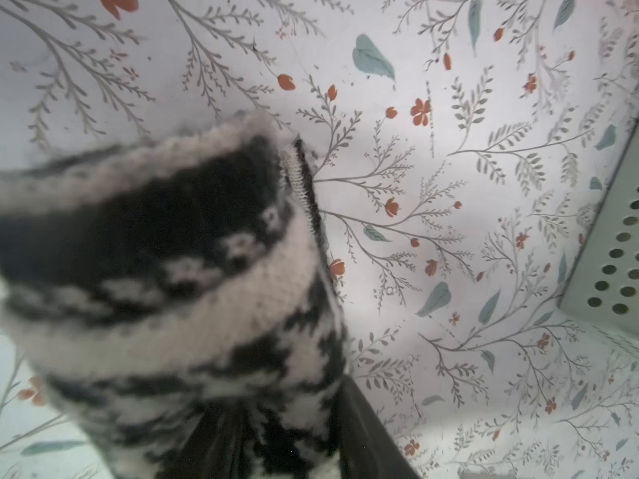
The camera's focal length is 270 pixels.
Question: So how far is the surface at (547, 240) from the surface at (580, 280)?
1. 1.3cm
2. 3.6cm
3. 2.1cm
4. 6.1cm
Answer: 4

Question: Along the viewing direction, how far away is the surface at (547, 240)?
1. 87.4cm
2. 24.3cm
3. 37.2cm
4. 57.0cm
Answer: 2

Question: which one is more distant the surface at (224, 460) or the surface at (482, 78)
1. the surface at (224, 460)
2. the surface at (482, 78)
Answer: 2

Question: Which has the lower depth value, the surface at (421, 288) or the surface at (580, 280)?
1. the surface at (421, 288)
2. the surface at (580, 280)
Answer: 1

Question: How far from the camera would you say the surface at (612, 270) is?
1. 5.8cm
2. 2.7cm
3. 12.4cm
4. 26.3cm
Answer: 4

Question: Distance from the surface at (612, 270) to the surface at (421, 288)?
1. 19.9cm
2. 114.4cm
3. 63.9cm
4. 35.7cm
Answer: 1

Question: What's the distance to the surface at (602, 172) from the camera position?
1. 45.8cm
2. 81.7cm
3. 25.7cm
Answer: 3

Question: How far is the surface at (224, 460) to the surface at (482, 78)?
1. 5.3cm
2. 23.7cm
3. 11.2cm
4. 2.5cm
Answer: 2

